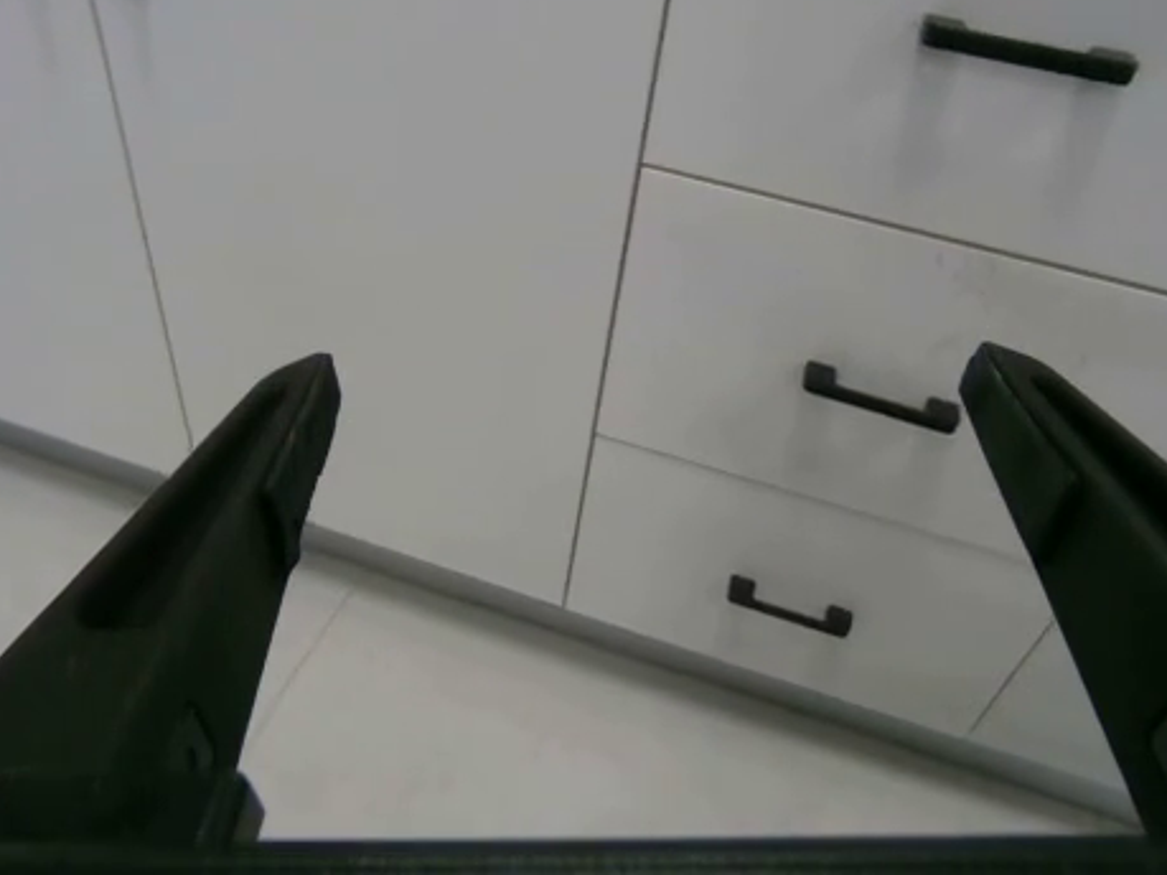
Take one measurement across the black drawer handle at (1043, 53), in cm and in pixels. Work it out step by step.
Actual span ≈ 10.1 cm
Edges: (921, 30), (1136, 71)
Span in pixels = √((1136 − 921)² + (71 − 30)²) = 219 px
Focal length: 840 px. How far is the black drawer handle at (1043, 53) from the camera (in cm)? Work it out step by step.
Distance = focal length × actual span ÷ span in pixels = 840 × 10.1 ÷ 219 = 38.7 cm
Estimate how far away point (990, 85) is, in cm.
43.0
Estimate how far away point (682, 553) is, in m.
0.675
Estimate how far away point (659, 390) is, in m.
0.591
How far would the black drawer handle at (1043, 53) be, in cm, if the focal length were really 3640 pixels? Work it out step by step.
Distance = focal length × actual span ÷ span in pixels = 3640 × 10.1 ÷ 219 = 167.9 cm
